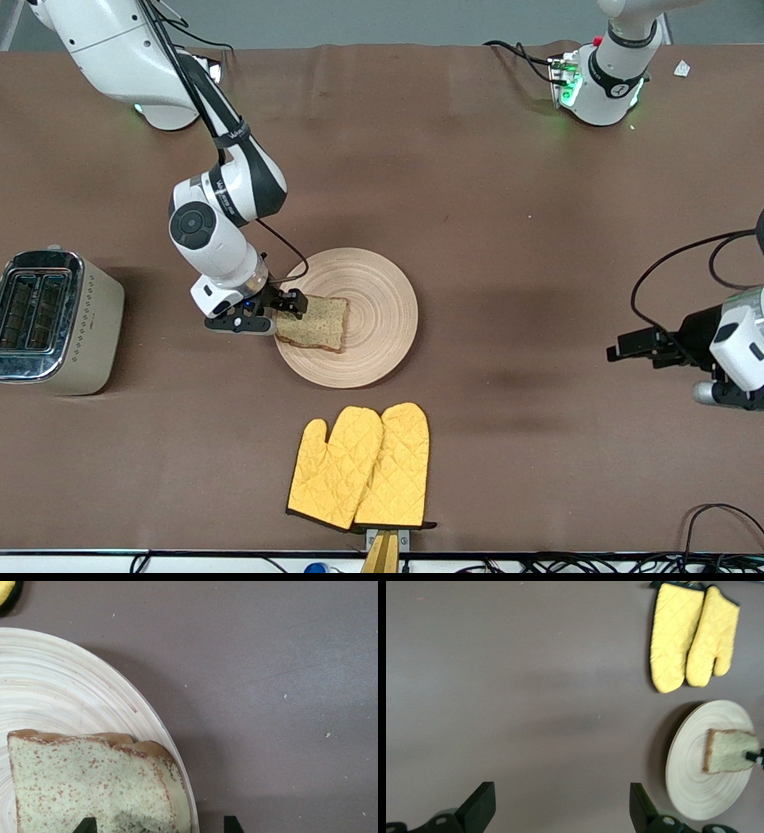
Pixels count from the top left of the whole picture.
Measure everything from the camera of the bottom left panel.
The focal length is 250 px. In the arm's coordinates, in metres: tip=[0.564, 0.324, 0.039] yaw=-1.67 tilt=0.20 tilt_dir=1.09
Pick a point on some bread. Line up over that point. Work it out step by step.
Bread: at (99, 803)
Going straight down, the gripper lands at: (160, 823)
Error right in the image ~ -0.042 m
Error up in the image ~ 0.012 m
Image right, in the arm's axes = (cos(yaw), sin(yaw)) = (cos(-1.67), sin(-1.67)) = (-0.099, -0.995)
Image up, in the arm's axes = (-sin(yaw), cos(yaw)) = (0.995, -0.099)
Move = error right * image right + error up * image up = -0.042 * (-0.099, -0.995) + 0.012 * (0.995, -0.099) = (0.016, 0.041) m
Target = tip + move = (0.564, 0.324) + (0.016, 0.041) = (0.580, 0.365) m
Distance to move = sqrt(0.016**2 + 0.041**2) = 0.044 m
Lined up before moving (within 0.02 m)? 0.044 >= 0.02, so no
